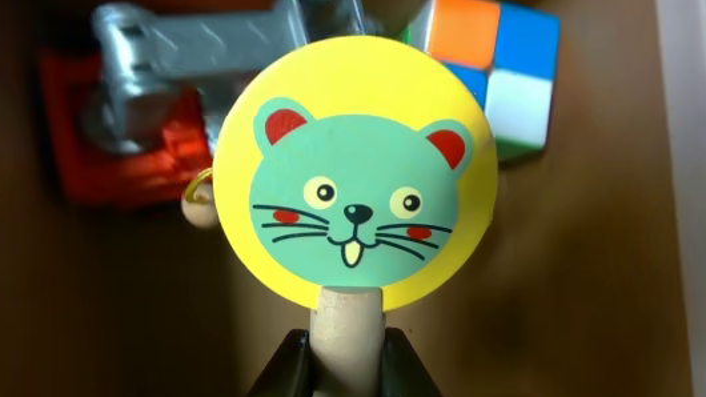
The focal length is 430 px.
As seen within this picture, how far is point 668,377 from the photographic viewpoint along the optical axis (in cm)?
12.9

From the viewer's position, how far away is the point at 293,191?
81 millimetres

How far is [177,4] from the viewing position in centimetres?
14.0

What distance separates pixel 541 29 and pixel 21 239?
0.602ft

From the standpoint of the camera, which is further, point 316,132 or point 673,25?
point 673,25

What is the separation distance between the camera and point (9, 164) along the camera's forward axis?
118mm

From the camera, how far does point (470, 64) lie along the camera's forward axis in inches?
6.06

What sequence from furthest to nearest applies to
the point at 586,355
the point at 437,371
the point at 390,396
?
1. the point at 437,371
2. the point at 586,355
3. the point at 390,396

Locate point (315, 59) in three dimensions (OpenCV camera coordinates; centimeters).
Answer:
(-0.7, -2.5, 7.8)

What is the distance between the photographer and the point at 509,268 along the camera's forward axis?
8.01 inches

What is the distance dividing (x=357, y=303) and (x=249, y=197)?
1.14 inches

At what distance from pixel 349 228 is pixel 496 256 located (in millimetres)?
142

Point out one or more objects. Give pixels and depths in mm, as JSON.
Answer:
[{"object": "colour cube", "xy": [486, 52], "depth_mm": 155}]

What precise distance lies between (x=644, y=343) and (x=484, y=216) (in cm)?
9.2

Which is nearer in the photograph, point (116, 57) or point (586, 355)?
point (116, 57)

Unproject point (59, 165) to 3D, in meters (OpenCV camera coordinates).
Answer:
(-0.093, -0.010, 0.134)

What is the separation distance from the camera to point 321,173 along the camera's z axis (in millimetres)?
80

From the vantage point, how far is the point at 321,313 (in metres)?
0.085
